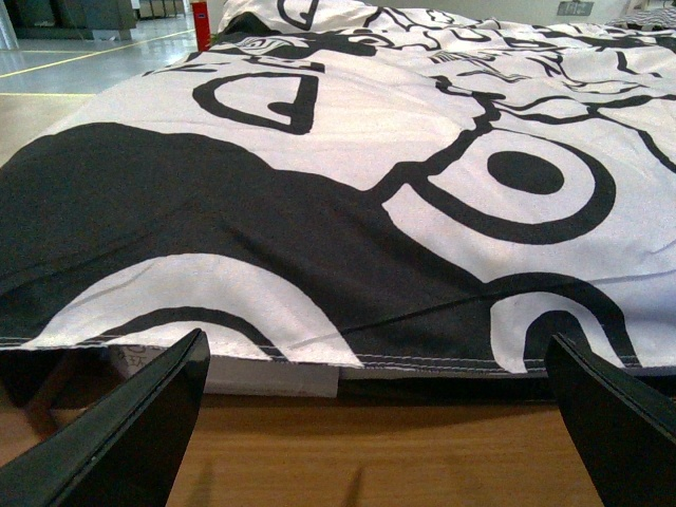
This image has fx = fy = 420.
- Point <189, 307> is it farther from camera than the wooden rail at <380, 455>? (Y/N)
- N
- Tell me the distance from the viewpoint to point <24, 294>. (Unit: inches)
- roughly 6.3 in
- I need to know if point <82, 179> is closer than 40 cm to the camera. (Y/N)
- Y
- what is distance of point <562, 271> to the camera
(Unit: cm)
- roughly 18.2 cm
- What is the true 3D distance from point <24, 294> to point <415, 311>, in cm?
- roughly 15.4 cm
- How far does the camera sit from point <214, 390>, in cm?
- roughly 26.3 cm
